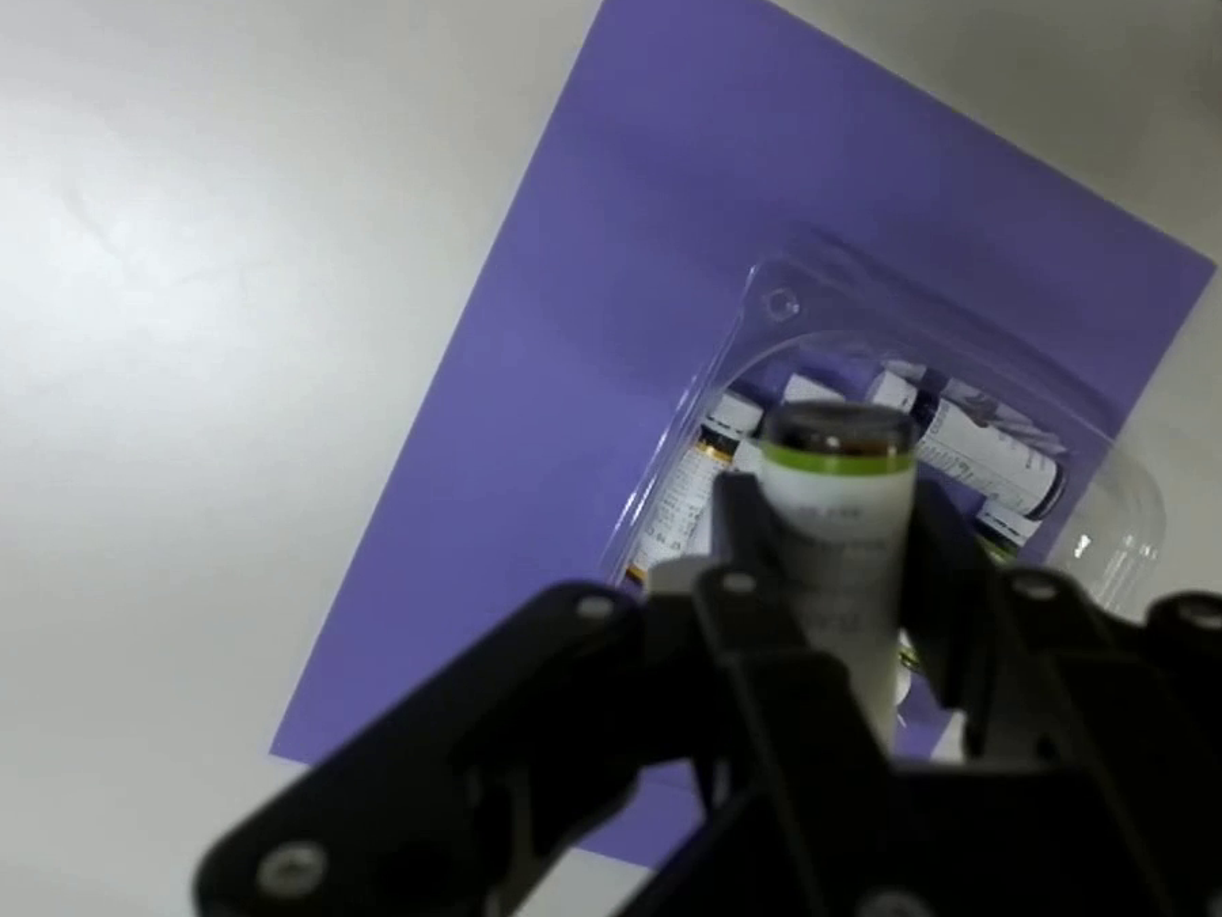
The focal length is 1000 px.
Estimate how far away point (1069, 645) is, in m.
0.113
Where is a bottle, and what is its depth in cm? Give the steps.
Position in the image: (964, 450)
Opposite edges: (869, 393), (1057, 499)
Size in the image = sqrt((1057 - 869)**2 + (499 - 393)**2) = 216 px
Physical size ~ 7.9 cm
Depth = focal length * physical size / size in the image = 1000 * 7.9 / 216 = 36.6 cm
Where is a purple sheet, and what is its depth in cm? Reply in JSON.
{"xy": [735, 133], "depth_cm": 35.3}
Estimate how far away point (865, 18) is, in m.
0.351
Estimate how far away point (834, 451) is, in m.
0.152
